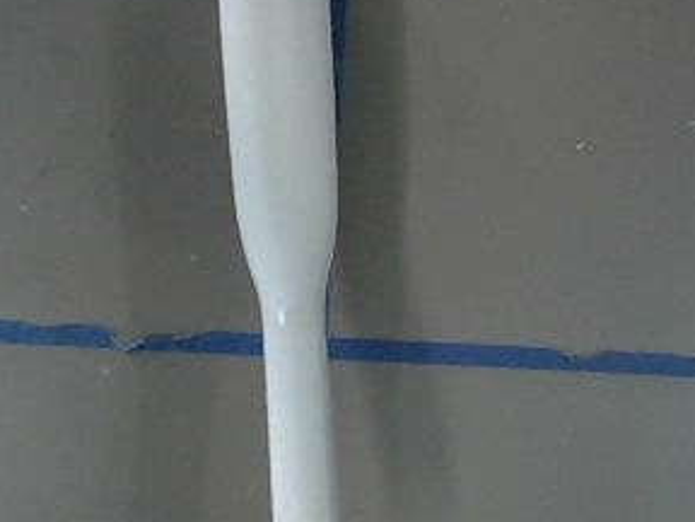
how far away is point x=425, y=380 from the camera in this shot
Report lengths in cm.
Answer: Around 47.9 centimeters.
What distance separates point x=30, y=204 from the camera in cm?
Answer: Around 45.4 centimeters.
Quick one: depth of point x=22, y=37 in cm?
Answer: Around 44.6 centimeters.
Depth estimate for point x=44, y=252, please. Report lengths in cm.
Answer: Around 45.7 centimeters.
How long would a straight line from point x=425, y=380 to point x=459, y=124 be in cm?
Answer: Around 10.9 centimeters.
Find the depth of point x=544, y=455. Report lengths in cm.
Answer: Around 48.8 centimeters.
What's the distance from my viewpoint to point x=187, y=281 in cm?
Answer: Around 46.4 centimeters.
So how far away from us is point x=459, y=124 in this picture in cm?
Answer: Around 46.8 centimeters.
